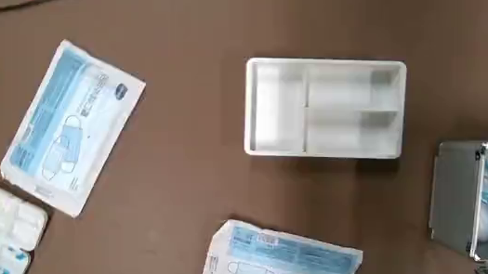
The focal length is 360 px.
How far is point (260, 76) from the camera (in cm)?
56.6
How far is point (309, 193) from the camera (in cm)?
58.2
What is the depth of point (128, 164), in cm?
58.3
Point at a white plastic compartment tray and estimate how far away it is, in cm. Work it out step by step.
Pixel: (311, 108)
Edge pixels: (246, 105), (402, 110)
Size in pixels = √((402 − 246)² + (110 − 105)²) = 156 px
Actual size ≈ 23.3 cm
Distance from the camera = focal length × actual size / size in pixels = 360 × 23.3 / 156 = 53.8 cm
